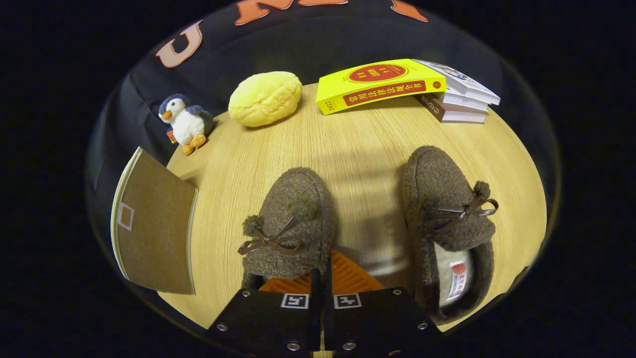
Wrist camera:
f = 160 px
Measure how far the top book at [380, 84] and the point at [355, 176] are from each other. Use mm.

194 mm

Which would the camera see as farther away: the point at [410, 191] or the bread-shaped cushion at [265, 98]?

The bread-shaped cushion at [265, 98]

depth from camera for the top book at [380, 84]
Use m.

0.217 m

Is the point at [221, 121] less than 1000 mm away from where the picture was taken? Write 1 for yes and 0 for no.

1

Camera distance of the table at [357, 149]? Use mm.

232 mm

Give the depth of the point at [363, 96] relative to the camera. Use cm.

24.7 cm

